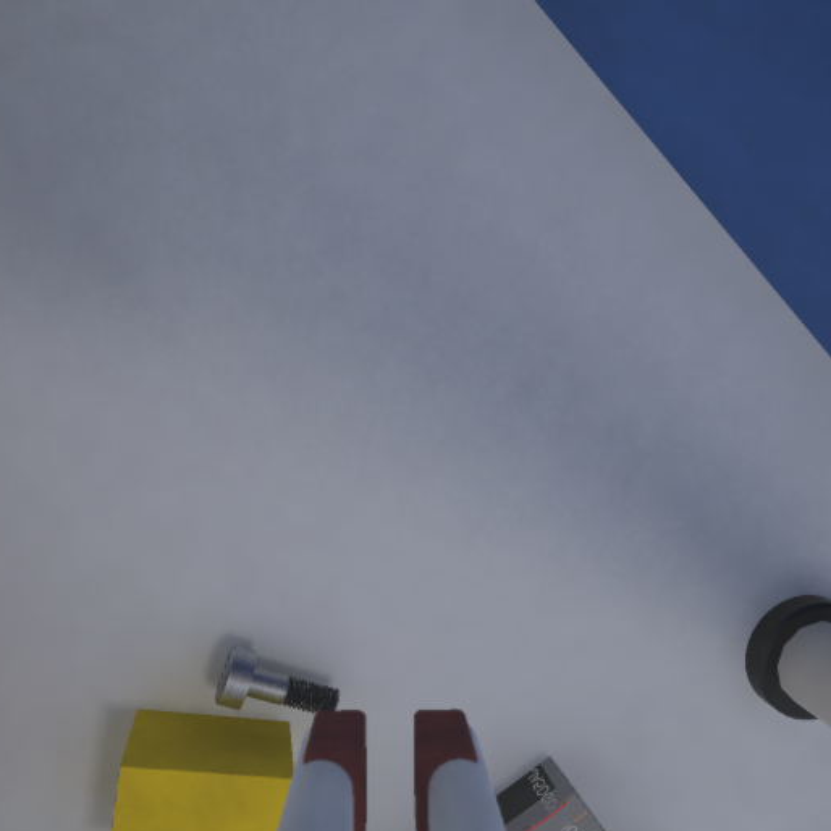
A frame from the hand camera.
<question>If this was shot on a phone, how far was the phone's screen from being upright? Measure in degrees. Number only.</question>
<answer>77</answer>
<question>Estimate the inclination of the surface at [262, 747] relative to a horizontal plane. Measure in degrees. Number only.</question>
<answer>90</answer>
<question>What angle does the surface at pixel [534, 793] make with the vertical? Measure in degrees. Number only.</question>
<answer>0</answer>
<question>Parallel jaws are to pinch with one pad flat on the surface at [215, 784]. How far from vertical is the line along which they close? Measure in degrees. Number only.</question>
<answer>0</answer>
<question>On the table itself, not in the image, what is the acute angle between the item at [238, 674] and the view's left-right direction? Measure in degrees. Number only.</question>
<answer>20</answer>
